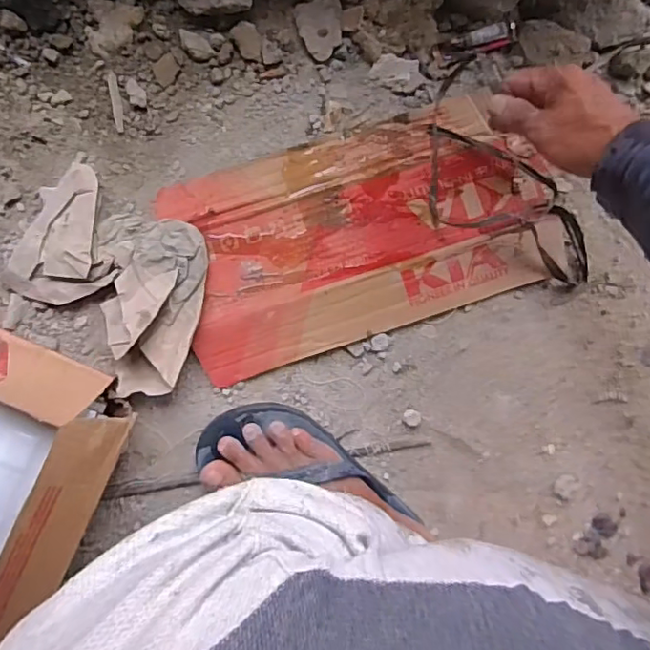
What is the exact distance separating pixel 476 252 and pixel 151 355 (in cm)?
33.6

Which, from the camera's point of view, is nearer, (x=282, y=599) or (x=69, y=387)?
(x=282, y=599)

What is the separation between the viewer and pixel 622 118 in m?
0.403

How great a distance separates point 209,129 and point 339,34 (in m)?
0.168

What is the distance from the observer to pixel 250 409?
1.794 ft

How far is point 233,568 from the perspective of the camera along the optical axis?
18.6 centimetres

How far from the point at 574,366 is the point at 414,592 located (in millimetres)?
462

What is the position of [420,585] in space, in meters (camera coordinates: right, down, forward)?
(0.033, 0.090, 0.219)

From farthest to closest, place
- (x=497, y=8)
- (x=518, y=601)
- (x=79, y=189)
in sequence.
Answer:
(x=497, y=8) → (x=79, y=189) → (x=518, y=601)

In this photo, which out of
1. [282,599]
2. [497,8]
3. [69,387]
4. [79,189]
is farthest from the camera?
[497,8]

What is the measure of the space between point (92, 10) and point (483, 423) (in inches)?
22.58

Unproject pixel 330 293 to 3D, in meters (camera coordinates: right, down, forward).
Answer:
(0.004, -0.034, 0.567)

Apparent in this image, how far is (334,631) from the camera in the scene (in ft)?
0.595

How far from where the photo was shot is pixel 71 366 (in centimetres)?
46.1

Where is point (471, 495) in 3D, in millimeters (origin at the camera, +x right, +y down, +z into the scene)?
(144, 165, 603)

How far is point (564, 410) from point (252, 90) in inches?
18.04

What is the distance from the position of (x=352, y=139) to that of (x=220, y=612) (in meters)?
0.478

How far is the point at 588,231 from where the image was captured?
0.622 metres

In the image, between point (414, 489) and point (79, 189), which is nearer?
point (79, 189)

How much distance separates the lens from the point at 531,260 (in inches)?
23.34

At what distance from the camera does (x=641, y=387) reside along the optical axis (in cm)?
63.8

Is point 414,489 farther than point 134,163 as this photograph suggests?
Yes

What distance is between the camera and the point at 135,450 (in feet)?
1.837
